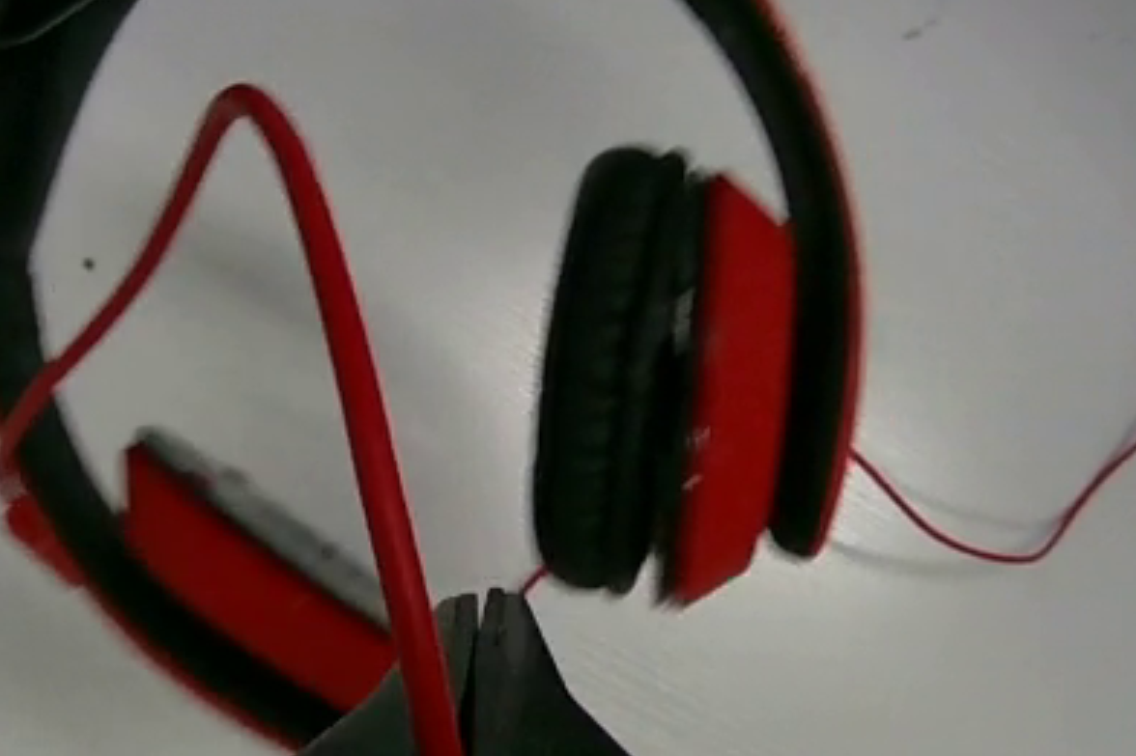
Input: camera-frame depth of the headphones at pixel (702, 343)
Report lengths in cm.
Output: 19.0 centimetres
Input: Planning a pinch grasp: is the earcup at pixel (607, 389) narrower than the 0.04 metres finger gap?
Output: Yes
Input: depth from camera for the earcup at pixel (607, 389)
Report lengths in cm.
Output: 19.4 centimetres
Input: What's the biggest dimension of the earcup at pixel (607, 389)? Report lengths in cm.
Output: 8.0 centimetres
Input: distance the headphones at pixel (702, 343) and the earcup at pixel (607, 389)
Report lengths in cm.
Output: 1.8 centimetres
